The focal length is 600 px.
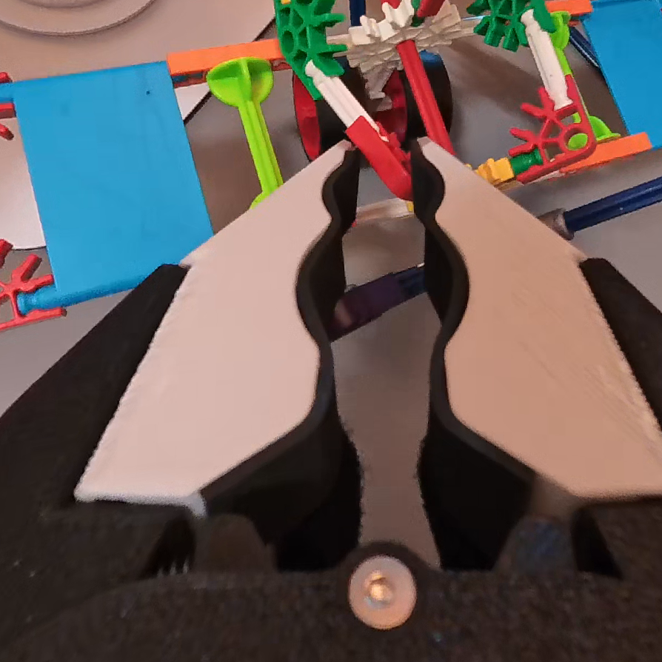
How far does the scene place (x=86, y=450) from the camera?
74 mm

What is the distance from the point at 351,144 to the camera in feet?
0.439

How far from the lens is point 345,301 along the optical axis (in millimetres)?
156

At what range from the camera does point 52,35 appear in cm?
22.9

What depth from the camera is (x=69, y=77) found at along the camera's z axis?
0.151 metres

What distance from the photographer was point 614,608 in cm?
5.4

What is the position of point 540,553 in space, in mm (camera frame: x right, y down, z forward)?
(20, 20, 61)

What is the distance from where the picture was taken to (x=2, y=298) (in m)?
0.152

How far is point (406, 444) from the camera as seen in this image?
23.0 cm

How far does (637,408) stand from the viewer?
0.071 metres
